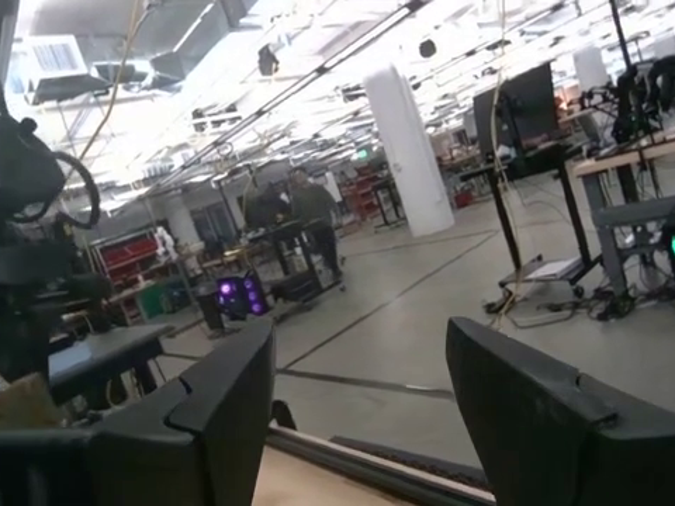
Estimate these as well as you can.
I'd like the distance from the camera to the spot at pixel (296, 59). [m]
About 4.898 m
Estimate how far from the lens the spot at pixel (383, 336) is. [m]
About 3.286 m
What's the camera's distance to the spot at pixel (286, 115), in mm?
About 5224 mm
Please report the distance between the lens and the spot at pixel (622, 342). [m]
About 2.209 m
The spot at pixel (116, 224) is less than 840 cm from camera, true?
Yes
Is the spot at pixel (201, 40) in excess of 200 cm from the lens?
Yes
